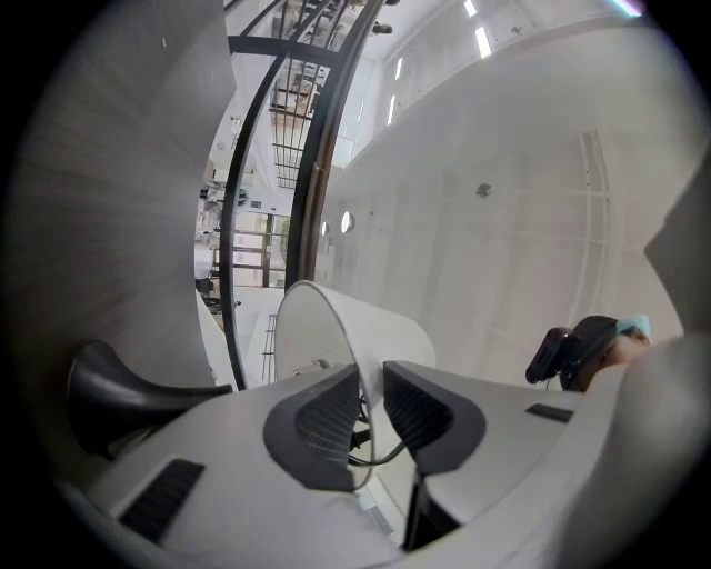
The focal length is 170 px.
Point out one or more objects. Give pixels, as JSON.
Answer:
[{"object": "thin shade wall", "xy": [389, 333]}]

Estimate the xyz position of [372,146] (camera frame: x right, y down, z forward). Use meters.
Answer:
(0.173, -2.665, 2.780)

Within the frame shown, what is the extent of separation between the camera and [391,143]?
258.8 cm

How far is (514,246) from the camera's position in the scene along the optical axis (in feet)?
5.84

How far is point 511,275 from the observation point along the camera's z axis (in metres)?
1.84

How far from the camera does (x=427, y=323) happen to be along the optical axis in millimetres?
3174

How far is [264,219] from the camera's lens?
5.66 meters

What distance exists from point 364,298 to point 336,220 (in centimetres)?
294.0

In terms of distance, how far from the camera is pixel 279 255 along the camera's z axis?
614.7 cm

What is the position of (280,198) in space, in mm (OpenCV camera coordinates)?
(-3222, -3201, 5707)

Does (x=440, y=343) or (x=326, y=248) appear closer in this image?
(x=440, y=343)

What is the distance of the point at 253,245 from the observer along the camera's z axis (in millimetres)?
5565

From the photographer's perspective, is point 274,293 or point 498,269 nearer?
point 498,269

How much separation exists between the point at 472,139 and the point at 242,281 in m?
7.57

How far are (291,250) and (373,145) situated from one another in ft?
11.47

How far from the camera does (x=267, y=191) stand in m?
5.40

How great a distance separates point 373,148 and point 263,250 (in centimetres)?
525.0
